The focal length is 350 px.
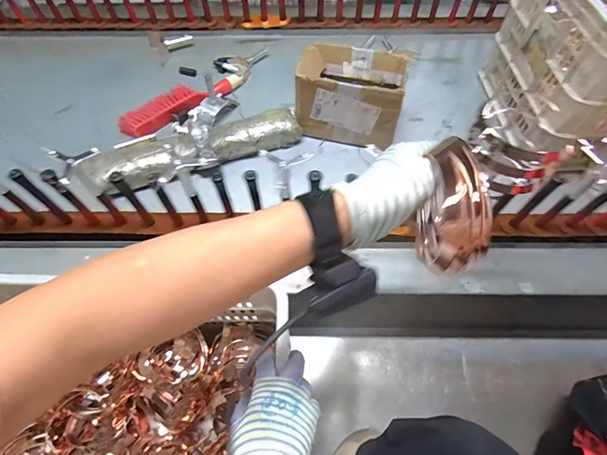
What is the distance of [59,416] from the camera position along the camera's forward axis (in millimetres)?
606

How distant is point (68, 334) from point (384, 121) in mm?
626

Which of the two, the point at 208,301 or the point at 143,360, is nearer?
the point at 208,301

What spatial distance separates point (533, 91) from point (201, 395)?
2.736 ft

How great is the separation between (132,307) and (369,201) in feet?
0.634

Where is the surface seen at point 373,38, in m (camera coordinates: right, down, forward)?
(0.188, -0.505, 0.948)

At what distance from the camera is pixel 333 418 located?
685 mm

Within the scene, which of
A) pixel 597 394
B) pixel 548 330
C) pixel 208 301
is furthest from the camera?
pixel 548 330

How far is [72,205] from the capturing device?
2.089ft

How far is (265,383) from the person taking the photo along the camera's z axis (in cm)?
41.8

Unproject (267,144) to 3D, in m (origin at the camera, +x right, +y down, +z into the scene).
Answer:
(-0.076, -0.173, 0.738)

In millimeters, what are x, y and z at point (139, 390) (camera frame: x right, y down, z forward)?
(-281, 278, 607)

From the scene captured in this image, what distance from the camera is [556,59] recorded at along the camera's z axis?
632 millimetres

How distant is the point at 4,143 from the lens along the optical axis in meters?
0.522

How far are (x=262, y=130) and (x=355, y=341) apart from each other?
472mm

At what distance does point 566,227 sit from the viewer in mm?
627

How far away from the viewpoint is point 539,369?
2.219 ft

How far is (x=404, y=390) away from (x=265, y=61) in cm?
87.5

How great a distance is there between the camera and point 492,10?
0.918 meters

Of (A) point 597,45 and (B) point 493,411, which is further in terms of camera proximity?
(B) point 493,411

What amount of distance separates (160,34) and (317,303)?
0.932 metres

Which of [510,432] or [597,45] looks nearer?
[597,45]

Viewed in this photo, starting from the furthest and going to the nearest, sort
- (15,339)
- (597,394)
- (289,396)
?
(597,394) → (289,396) → (15,339)
